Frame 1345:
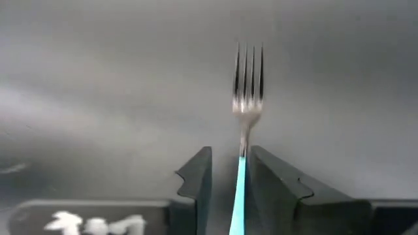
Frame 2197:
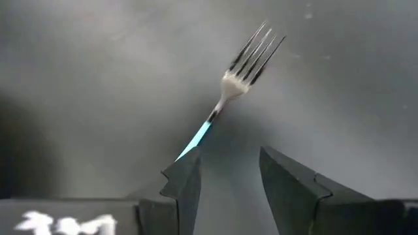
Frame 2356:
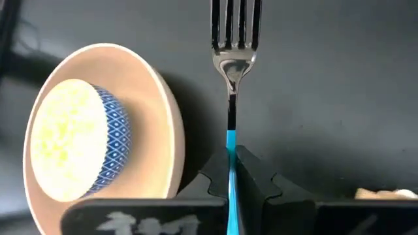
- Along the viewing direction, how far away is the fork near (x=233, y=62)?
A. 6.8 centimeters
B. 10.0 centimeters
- B.
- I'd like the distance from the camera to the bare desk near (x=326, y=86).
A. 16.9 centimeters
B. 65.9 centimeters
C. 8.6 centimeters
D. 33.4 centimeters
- A.
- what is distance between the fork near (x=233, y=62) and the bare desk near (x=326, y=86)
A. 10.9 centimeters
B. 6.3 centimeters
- A.
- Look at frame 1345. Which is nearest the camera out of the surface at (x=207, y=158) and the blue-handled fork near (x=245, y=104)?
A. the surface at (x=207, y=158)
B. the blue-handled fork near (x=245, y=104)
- A.
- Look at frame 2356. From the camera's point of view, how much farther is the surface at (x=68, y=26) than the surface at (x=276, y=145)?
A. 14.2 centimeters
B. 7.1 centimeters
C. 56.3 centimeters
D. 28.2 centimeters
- A.
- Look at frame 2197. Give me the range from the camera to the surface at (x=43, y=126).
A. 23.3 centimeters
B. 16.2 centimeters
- B.
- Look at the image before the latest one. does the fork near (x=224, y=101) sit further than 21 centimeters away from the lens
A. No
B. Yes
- A.
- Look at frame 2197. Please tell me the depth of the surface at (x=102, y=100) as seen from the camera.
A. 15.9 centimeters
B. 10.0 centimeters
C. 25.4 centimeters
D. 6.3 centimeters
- A.
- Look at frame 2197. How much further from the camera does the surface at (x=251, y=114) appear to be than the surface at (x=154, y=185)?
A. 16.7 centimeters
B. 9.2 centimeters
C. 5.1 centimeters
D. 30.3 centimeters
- B.
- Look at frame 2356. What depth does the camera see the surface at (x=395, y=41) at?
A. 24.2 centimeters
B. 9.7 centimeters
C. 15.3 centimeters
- C.
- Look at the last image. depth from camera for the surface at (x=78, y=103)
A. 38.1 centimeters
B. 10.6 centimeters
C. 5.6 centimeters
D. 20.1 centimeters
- D.
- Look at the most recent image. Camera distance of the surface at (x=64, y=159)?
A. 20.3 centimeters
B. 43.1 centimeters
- A.
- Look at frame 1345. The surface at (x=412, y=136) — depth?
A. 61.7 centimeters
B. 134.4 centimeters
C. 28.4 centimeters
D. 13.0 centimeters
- D.
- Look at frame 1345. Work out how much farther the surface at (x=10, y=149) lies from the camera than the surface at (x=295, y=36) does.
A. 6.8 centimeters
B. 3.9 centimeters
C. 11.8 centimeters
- B.
